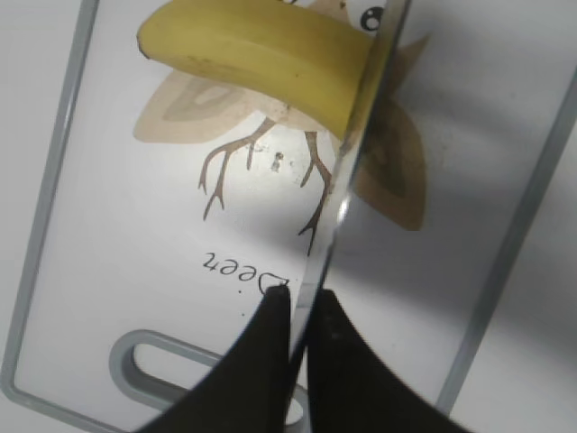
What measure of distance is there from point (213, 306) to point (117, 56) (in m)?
0.12

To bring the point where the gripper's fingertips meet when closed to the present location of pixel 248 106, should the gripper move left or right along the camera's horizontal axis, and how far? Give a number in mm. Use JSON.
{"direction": "left", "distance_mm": 22}

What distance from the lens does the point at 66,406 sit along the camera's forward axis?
0.788 feet

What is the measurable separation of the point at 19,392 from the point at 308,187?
19.4 cm

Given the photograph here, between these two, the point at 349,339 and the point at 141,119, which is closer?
the point at 349,339

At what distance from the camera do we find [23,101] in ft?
0.71

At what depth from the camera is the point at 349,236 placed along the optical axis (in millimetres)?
205

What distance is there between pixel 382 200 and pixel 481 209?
0.04 m

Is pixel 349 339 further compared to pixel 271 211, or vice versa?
pixel 271 211

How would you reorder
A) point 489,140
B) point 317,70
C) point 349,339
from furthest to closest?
point 489,140 → point 317,70 → point 349,339

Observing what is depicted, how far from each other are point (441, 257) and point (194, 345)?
128 mm

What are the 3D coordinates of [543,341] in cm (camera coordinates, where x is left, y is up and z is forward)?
(-11.8, -6.5, 21.0)

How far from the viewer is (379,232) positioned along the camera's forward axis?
0.20 m

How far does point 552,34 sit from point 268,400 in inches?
7.43

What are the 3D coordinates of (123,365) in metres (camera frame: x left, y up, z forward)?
(0.087, -0.084, 0.230)

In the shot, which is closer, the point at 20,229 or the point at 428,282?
the point at 428,282

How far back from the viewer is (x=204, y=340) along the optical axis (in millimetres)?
223

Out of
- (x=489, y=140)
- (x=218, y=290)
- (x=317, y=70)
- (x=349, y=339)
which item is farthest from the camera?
(x=218, y=290)

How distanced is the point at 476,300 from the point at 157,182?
0.520 ft

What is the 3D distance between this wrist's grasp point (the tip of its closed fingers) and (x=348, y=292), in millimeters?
93

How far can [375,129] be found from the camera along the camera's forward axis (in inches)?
7.66

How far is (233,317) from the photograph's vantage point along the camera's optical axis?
0.22 metres

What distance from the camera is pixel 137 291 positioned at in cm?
22.2

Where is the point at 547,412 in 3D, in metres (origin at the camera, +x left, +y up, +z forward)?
(-0.124, -0.102, 0.216)

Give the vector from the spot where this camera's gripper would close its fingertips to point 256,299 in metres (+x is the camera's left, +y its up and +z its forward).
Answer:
(0.019, -0.015, 0.095)

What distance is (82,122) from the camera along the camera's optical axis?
0.21 meters

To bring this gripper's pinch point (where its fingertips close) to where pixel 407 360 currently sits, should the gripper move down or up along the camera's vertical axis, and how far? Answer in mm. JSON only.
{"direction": "down", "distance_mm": 43}
